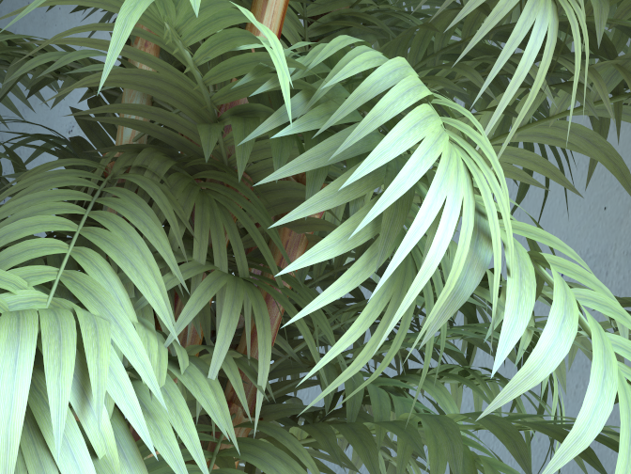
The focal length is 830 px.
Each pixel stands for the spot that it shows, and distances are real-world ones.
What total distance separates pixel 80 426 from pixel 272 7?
34cm

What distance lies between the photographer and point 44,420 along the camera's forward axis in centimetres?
32

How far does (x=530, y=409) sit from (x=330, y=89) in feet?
4.02

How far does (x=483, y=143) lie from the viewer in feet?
1.34

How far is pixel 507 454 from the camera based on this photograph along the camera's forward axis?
1548 millimetres

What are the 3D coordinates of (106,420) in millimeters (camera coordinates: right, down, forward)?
(-86, 75, 339)

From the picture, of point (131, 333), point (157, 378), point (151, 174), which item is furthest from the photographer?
point (151, 174)

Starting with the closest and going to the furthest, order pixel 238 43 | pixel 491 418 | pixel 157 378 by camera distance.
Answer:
pixel 157 378, pixel 238 43, pixel 491 418

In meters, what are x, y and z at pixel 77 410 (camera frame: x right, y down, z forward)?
(-0.10, 0.07, 0.33)

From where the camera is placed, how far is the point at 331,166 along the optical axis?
52 cm

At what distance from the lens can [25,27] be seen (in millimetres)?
2173

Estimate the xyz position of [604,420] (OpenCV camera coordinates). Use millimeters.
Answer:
(128, 82, 371)

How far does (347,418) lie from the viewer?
540 mm

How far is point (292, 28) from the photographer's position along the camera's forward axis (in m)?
0.65

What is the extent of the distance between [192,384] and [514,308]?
0.16 metres

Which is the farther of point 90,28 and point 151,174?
point 151,174

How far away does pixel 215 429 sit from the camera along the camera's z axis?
54 centimetres

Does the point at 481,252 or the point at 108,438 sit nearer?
the point at 108,438

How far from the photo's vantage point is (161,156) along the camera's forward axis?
1.79 ft

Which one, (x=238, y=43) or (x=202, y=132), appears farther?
(x=202, y=132)

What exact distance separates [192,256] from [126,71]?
12 cm

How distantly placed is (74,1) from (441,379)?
1.37 ft

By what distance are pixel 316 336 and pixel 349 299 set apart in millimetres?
178
